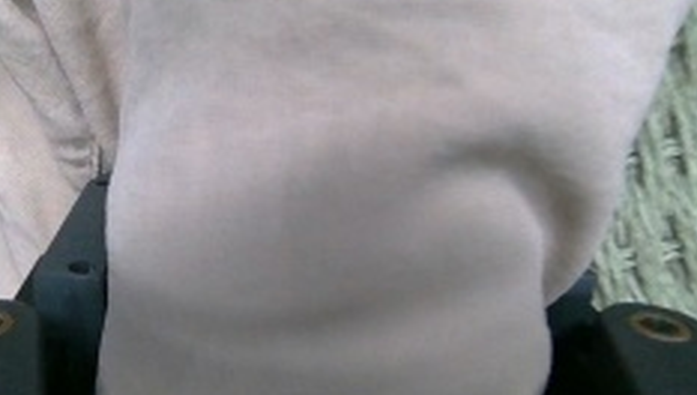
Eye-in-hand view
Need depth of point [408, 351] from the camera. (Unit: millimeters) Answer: Around 66 mm.
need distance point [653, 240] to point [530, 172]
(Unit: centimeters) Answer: Around 10.9 cm.
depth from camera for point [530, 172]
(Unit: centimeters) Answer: About 7.4 cm from the camera.
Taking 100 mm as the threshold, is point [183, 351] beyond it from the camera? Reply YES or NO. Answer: NO
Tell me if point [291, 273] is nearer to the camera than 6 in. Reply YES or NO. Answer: YES
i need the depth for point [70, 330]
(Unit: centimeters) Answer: Depth: 7.8 cm.
